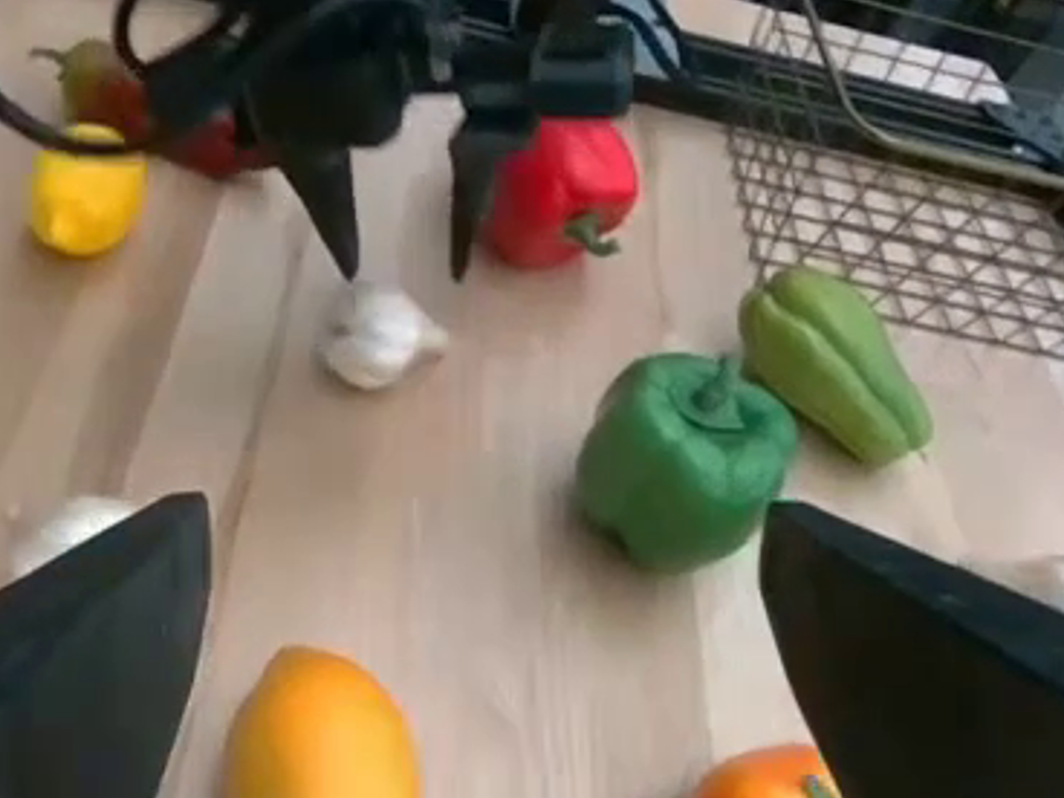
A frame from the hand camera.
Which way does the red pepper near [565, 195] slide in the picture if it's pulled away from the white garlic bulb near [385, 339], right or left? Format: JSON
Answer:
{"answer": "right"}
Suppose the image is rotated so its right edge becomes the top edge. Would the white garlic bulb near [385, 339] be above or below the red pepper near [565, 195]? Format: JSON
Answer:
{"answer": "below"}
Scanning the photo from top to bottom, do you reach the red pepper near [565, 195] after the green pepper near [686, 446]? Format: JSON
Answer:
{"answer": "no"}
